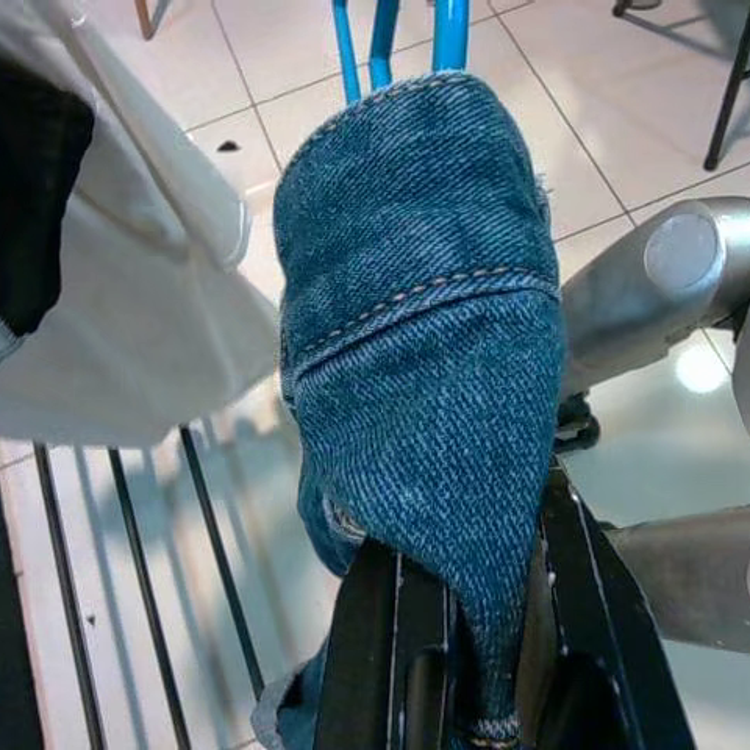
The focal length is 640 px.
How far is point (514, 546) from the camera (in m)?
0.08
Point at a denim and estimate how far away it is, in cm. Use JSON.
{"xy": [421, 321], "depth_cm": 8.3}
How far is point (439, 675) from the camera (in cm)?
6.8
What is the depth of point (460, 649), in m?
0.07
